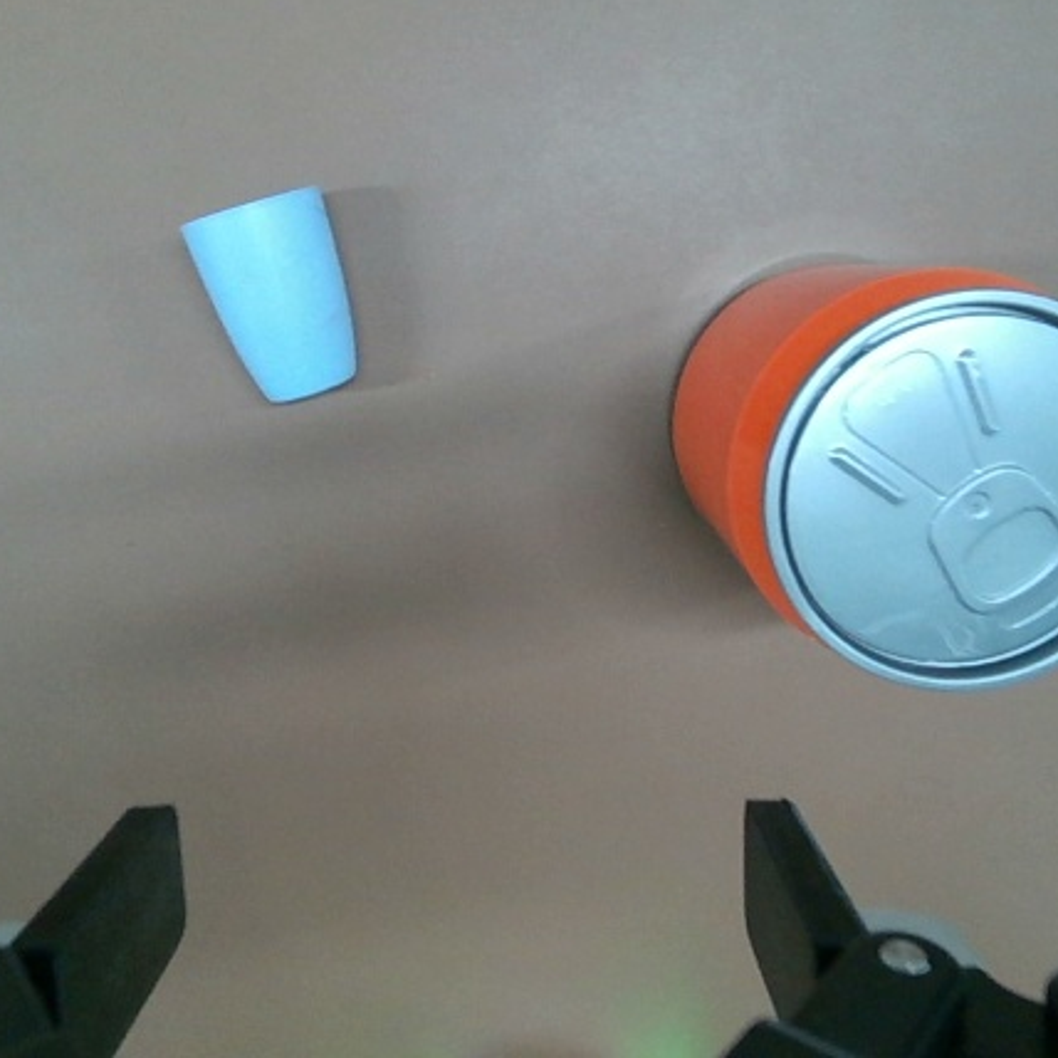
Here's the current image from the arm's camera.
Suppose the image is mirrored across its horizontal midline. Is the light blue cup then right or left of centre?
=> left
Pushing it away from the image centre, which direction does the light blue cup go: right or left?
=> left
